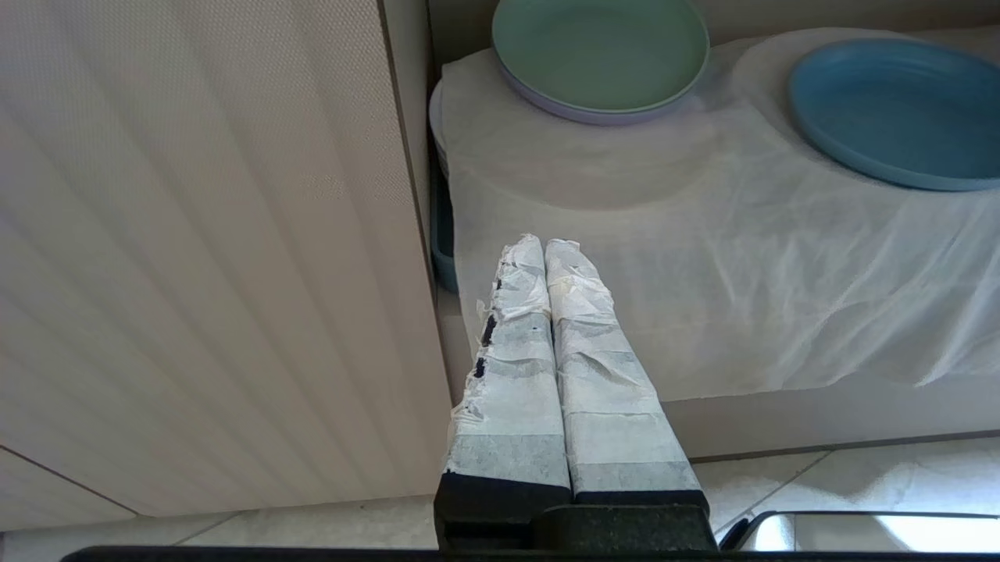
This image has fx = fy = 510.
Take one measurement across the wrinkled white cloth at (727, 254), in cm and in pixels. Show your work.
Real size ≈ 35.1 cm
Edges: (714, 48), (736, 393)
Size in the image = √((736 − 714)² + (393 − 48)²) = 346 px
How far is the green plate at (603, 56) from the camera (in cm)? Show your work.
Real size ≈ 18.9 cm
Edges: (498, 56), (706, 56)
Size in the image = 706 − 498 = 208 px
Distance from the camera = focal length × real size ÷ size in the image = 510 × 18.9 ÷ 208 = 46.3 cm
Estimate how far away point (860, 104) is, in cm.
45.3
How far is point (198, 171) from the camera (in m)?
0.24
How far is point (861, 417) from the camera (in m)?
0.59
